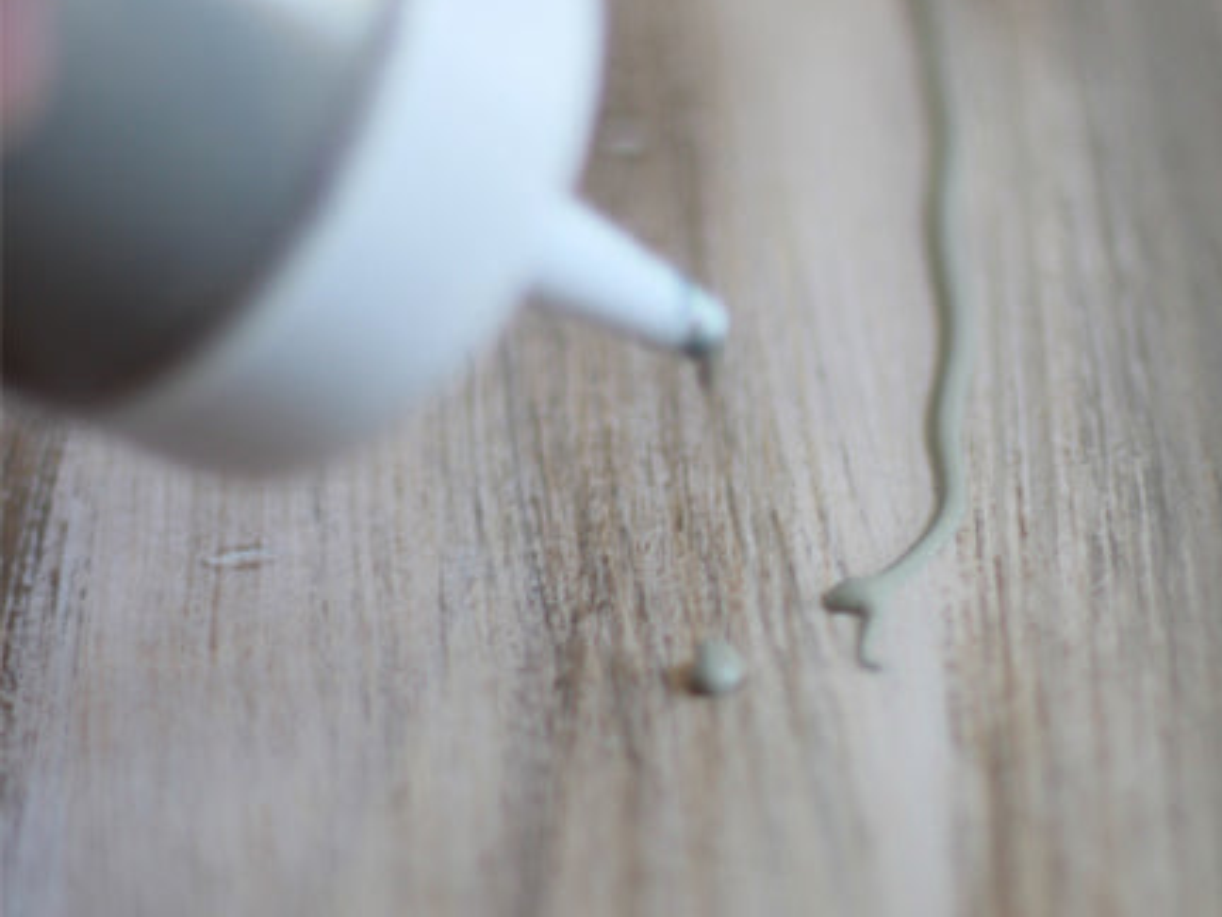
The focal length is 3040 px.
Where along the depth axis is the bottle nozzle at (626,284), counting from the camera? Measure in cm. It's 22.8 cm away.
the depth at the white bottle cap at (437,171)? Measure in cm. Estimated at 20.3 cm.
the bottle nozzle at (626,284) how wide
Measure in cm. Best guess: 0.6 cm.
